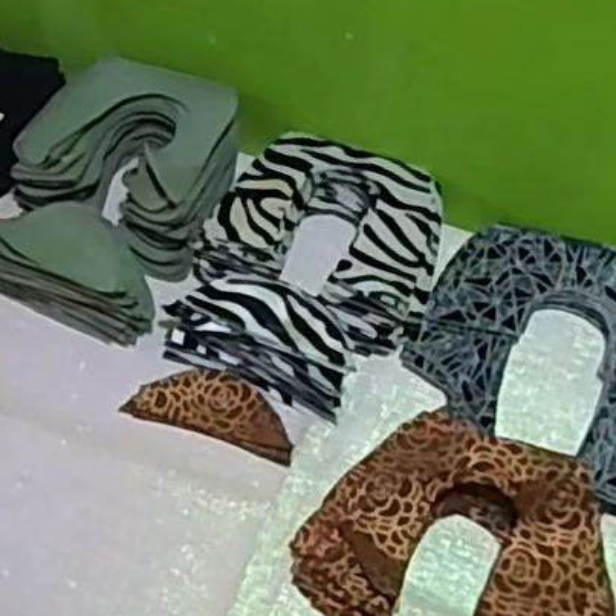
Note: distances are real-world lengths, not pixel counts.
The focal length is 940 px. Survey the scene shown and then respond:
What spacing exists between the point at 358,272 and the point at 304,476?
14.2cm

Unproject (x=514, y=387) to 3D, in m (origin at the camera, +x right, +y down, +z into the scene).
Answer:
(0.140, 0.053, 0.676)

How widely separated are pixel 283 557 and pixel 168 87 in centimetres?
37.9

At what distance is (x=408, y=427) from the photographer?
2.025 feet

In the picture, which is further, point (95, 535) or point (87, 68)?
point (87, 68)

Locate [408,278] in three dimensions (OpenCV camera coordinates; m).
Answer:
(0.068, -0.021, 0.665)

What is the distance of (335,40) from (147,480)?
0.329 metres

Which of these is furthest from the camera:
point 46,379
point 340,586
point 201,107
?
point 201,107

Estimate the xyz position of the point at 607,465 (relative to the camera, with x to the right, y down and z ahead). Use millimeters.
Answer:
(181, 95, 613)

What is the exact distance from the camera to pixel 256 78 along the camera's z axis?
0.701 meters

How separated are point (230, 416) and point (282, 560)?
0.326 feet

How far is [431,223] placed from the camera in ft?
2.269

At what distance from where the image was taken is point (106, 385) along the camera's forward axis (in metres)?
0.656

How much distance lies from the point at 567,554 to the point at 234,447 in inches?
8.28

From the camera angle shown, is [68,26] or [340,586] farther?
[68,26]

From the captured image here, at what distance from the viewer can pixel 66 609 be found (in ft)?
1.894

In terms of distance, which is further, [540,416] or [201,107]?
[201,107]

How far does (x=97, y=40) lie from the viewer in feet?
2.437

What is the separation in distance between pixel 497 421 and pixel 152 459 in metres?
0.232

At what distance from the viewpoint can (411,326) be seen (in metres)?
0.680

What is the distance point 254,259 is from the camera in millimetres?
675

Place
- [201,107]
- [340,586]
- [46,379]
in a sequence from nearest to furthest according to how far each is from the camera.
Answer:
[340,586], [46,379], [201,107]

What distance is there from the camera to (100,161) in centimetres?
73.3
